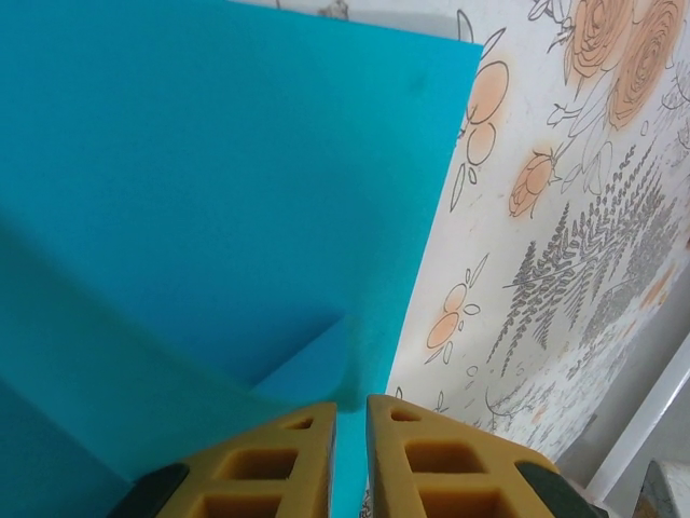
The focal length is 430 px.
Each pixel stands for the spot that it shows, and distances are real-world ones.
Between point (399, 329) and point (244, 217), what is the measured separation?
2.02 inches

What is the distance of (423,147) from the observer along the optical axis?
73 millimetres

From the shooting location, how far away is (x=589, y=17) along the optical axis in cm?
9.1

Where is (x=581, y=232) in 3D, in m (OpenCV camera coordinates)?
(0.090, -0.010, 0.157)

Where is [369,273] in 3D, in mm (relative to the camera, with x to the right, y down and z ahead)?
(6, 3, 82)

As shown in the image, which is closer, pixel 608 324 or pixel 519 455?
pixel 519 455

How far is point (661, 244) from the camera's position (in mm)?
295

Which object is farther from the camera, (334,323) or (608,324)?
(608,324)

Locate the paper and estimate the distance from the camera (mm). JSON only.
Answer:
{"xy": [216, 194], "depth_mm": 56}

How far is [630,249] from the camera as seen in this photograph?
23.0cm

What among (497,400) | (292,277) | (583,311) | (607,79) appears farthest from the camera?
(583,311)

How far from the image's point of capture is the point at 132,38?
43mm

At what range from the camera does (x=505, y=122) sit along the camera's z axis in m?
0.088

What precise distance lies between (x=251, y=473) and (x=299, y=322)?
2.6cm

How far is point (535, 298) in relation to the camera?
6.17 inches

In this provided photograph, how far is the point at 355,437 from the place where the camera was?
0.343 feet

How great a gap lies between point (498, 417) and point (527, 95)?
165mm
